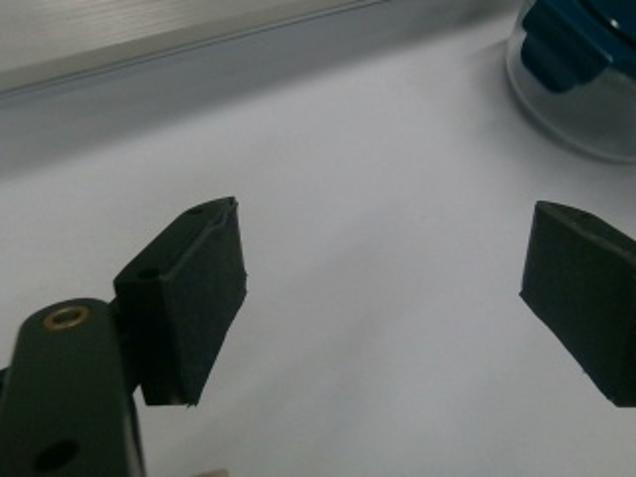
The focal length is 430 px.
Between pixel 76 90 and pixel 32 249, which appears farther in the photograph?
pixel 76 90

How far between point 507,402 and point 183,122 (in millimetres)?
196

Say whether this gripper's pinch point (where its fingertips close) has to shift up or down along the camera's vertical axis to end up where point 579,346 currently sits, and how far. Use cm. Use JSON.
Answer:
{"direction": "down", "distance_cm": 2.7}

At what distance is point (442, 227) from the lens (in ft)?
0.685

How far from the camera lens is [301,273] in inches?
7.34

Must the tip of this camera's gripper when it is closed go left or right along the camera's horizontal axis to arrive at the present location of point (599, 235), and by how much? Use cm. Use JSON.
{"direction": "right", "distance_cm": 4.2}

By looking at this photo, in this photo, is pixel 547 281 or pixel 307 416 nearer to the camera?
pixel 547 281

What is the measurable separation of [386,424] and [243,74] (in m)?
0.192

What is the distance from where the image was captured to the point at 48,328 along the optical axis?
7.2 cm

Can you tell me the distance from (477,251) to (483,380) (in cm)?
6.2

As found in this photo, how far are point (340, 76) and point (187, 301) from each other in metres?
0.206

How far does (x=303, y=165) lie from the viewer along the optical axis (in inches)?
8.51

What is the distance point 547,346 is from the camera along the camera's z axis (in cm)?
18.4

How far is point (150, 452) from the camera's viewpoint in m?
0.147

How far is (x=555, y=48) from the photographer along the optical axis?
0.688 ft

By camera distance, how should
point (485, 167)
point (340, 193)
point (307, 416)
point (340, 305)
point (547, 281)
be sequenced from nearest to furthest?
point (547, 281)
point (307, 416)
point (340, 305)
point (340, 193)
point (485, 167)

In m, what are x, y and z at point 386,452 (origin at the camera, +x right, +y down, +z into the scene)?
(0.025, 0.078, 0.155)

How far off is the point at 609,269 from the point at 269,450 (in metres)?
0.123

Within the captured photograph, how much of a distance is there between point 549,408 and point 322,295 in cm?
10.5

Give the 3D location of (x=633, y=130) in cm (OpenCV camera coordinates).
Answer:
(20.0, -6.9, 25.6)

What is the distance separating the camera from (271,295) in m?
0.180

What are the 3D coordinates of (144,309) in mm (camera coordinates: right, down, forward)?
(-29, 12, 75)

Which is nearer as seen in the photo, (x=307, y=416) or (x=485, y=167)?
(x=307, y=416)

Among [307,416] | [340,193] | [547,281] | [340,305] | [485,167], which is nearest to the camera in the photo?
[547,281]

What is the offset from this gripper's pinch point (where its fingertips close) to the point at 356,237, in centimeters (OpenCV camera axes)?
(0.4, 0.4, 9.2)

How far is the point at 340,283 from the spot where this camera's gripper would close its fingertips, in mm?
83

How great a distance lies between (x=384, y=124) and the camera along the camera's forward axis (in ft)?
0.783
